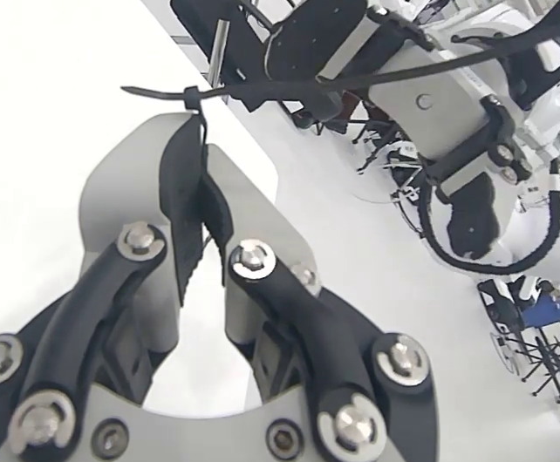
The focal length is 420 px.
In this image, the depth of pixel x=201, y=281 is roughly 0.47 m.
Pixel x=524, y=340 is at a depth of 5.30 m.
Looking through the camera, pixel x=509, y=343 is about 5.24 m away.
The picture puts pixel x=504, y=363 at a depth of 4.82 m.
The camera is separated from pixel x=390, y=244 by 3.76 m.
The z-distance from the camera to pixel x=384, y=23 is 0.20 m.
